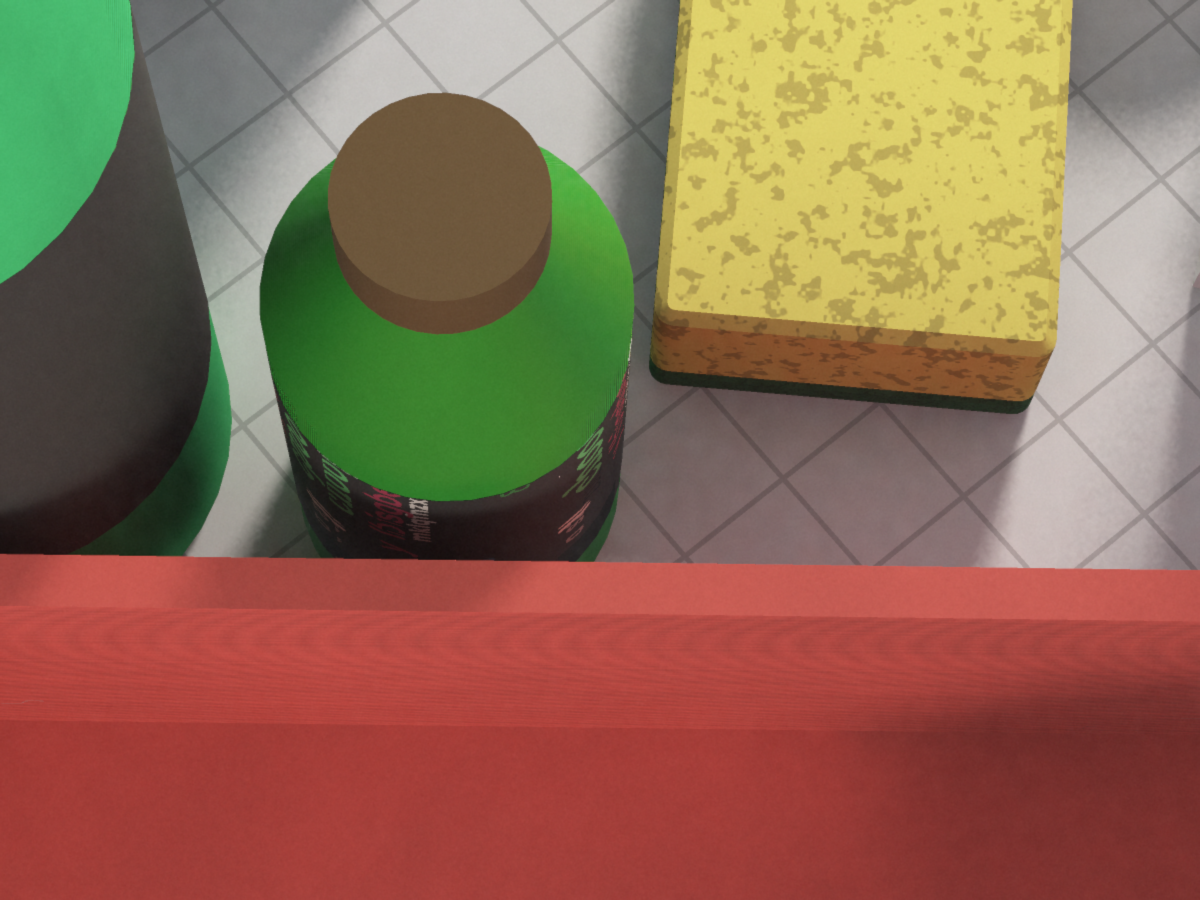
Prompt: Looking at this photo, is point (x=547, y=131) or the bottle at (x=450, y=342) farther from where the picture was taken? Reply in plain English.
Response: Point (x=547, y=131) sits farther back.

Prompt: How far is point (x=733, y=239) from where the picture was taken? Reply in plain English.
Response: It's roughly 558 mm from the lens.

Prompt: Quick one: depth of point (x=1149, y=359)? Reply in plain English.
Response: I'd estimate 587 mm.

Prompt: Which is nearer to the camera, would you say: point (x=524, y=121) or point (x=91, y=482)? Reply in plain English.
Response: Should be point (x=91, y=482).

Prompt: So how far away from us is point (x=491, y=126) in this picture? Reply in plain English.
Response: About 461 mm.

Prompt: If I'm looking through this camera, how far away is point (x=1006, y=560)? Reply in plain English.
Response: 576 mm.

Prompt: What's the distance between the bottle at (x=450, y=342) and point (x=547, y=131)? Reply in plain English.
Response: Roughly 135 mm.

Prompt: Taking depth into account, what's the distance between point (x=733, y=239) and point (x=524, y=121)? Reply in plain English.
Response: Just about 58 mm.

